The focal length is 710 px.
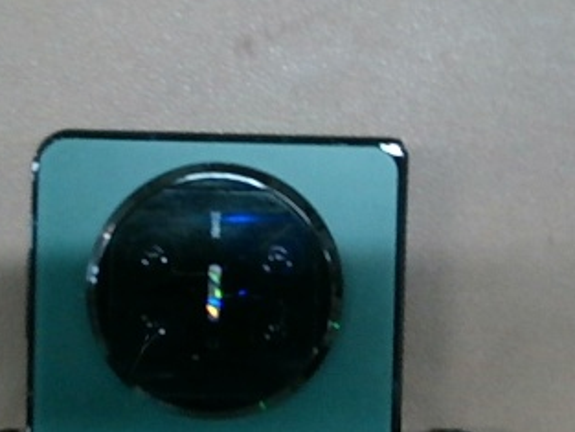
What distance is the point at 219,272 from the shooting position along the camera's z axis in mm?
124

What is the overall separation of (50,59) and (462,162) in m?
0.084

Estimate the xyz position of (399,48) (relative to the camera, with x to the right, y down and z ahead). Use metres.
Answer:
(0.022, -0.033, 0.141)

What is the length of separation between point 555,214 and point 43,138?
0.340ft

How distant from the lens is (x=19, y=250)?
0.140 m

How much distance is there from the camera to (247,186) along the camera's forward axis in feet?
0.408

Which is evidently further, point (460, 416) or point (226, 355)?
point (460, 416)

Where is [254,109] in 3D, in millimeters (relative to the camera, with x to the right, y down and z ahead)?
(-7, -21, 140)

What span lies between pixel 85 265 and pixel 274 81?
0.051 metres

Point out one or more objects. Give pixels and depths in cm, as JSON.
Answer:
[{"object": "green phone", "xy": [215, 188], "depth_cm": 12.4}]

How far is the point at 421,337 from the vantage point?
145mm

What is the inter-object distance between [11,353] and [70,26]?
66mm

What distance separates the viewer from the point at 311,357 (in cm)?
12.6

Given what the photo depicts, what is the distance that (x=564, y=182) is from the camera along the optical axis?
5.68 inches

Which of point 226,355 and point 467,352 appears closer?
point 226,355

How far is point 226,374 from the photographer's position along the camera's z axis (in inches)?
4.92

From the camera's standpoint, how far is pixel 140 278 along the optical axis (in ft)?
0.406
